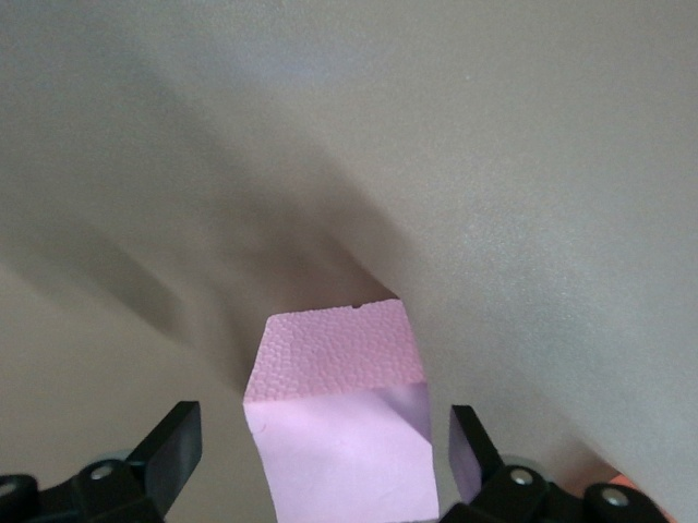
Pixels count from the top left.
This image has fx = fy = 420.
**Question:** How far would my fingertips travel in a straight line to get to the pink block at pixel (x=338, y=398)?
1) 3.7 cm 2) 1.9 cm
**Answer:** 1) 3.7 cm

